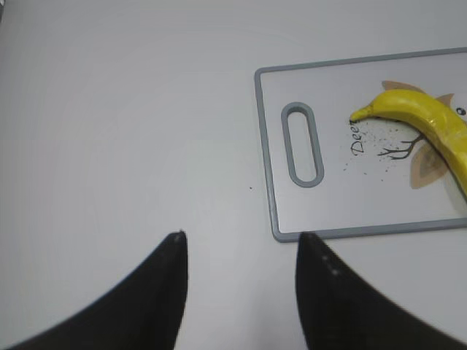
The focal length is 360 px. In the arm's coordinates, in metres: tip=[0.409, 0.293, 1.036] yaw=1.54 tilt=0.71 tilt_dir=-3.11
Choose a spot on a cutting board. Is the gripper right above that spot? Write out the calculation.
Cutting board: at (343, 179)
Going straight down, the gripper lands at: (250, 285)
Offset right in the picture ≈ 0.104 m
Offset up in the picture ≈ 0.114 m
Picture right, in the arm's axes = (cos(yaw), sin(yaw)) = (cos(1.54), sin(1.54)) = (0.031, 1.000)
Picture up, in the arm's axes = (-sin(yaw), cos(yaw)) = (-1.000, 0.031)
Move = offset right * picture right + offset up * picture up = 0.104 * (0.031, 1.000) + 0.114 * (-1.000, 0.031) = (-0.111, 0.108) m
Goal = tip + move = (0.409, 0.293) + (-0.111, 0.108) = (0.298, 0.401) m
Length of the move = sqrt((-0.111)^2 + 0.108^2) = 0.155 m
Lined up (within 0.02 m)? 0.155 >= 0.02, so no
